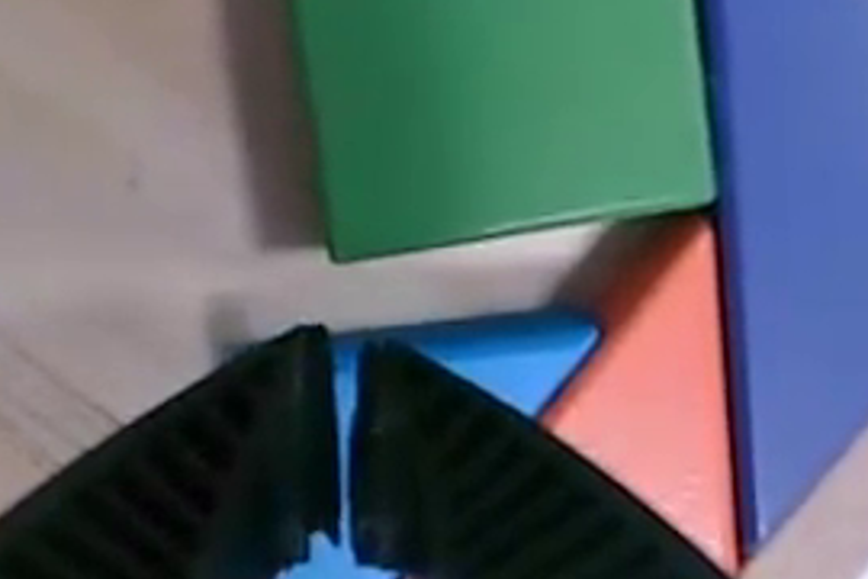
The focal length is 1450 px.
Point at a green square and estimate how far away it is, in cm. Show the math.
Location: (493, 8)
Endpoints: (302, 61), (693, 5)
Size in pixels = √((693 - 302)² + (61 - 5)²) = 395 px
True size ≈ 3.4 cm
Depth = focal length · true size / size in pixels = 1450 · 3.4 / 395 = 12.5 cm
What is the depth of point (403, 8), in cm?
12.3
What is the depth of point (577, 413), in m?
0.13
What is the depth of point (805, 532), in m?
0.13
